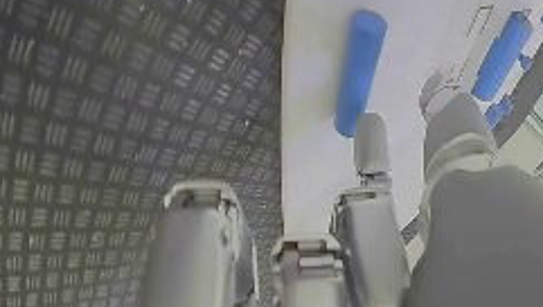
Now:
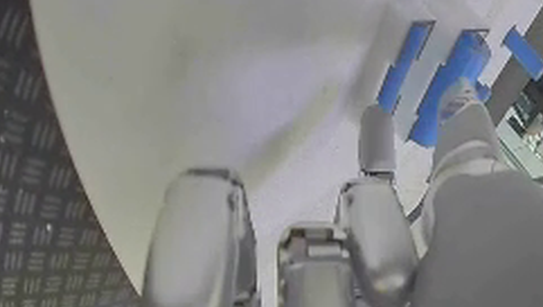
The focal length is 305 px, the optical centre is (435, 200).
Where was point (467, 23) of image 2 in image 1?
[514, 6]
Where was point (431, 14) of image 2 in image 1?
[491, 0]
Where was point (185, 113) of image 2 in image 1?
[339, 59]
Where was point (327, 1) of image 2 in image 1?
out of view
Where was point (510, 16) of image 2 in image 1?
out of view
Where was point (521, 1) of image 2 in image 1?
out of view
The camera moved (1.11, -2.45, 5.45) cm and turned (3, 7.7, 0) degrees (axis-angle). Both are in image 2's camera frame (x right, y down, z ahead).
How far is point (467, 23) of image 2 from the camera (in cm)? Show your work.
Same point in image 1: (514, 6)
Lens distortion: too large to triangulate
Depth by eye ≈ 14.7 cm
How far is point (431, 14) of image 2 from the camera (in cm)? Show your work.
Same point in image 1: (491, 0)
Lens distortion: too large to triangulate
Depth by eye ≈ 12.7 cm
